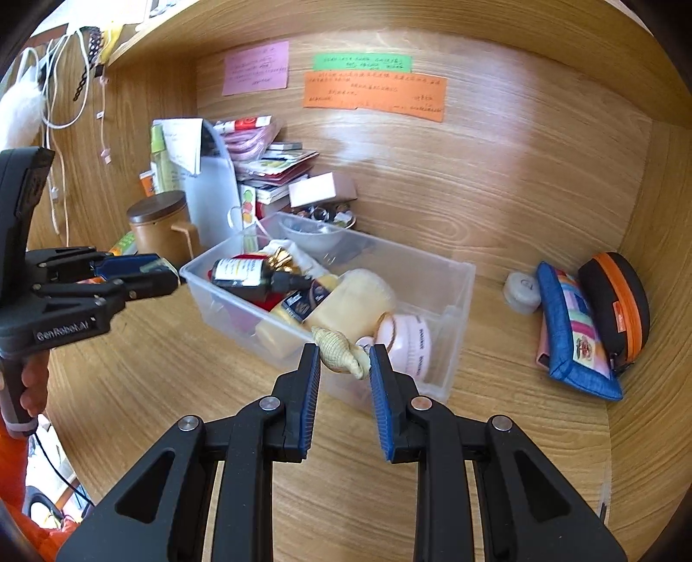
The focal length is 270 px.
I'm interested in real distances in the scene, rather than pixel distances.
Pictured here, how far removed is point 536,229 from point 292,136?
39.5 cm

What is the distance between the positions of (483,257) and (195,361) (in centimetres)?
39.7

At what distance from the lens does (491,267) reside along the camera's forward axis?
0.357 meters

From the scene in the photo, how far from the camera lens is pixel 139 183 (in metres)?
0.354

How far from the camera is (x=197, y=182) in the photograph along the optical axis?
13.58 inches

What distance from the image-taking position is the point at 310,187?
33.7 cm

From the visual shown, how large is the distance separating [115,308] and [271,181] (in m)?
0.261

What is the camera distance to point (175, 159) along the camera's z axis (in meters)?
0.302

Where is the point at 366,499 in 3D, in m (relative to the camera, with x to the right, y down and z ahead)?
(0.018, 0.152, 0.147)

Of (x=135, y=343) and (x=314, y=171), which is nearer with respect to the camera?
(x=135, y=343)

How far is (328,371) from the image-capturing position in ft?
0.636

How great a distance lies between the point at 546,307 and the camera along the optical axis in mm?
256

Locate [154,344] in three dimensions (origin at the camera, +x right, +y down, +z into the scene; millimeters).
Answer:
(-210, 64, 241)

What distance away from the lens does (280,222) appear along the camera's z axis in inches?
13.49

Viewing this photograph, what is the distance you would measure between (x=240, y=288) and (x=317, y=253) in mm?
144

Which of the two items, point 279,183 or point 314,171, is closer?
point 279,183

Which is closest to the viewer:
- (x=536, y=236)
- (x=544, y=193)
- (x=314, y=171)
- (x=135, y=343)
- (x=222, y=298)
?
(x=222, y=298)
